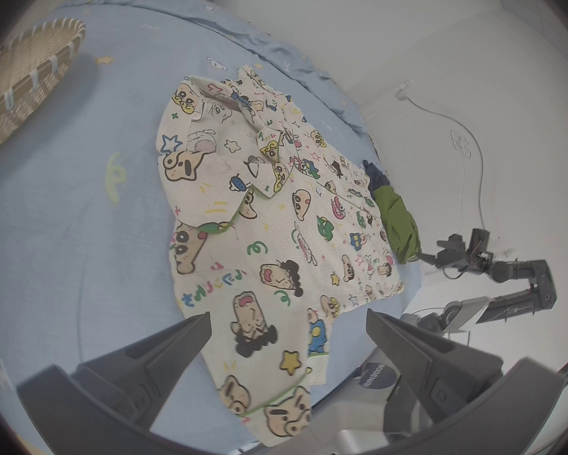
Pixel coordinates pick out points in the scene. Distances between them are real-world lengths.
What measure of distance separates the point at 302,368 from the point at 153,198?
0.223 metres

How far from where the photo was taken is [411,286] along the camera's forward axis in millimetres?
602

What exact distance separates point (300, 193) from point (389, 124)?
52.23 inches

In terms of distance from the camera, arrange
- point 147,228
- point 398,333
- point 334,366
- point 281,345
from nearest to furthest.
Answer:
point 398,333 < point 147,228 < point 281,345 < point 334,366

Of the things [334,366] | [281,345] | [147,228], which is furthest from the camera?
[334,366]

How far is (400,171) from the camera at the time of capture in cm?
98.9

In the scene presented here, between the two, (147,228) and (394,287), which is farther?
(394,287)

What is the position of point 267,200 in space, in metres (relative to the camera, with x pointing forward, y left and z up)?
(0.217, 0.022, 0.034)

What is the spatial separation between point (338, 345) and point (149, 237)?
11.05 inches

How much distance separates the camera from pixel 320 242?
0.913 ft

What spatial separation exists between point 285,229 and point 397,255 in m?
0.542

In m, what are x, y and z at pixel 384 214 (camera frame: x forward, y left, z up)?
(0.540, -0.349, 0.045)

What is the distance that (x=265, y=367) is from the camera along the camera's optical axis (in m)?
0.140

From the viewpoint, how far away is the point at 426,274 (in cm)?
80.7

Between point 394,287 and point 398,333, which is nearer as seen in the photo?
point 398,333

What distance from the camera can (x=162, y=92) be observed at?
0.559 ft

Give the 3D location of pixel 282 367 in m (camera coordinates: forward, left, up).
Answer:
(0.142, 0.003, -0.140)

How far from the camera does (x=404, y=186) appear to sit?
0.965 meters

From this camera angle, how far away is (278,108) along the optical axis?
335 millimetres

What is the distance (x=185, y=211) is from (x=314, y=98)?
719 millimetres

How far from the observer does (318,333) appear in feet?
0.613

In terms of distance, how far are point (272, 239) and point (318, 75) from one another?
857 millimetres

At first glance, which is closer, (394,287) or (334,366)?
(334,366)
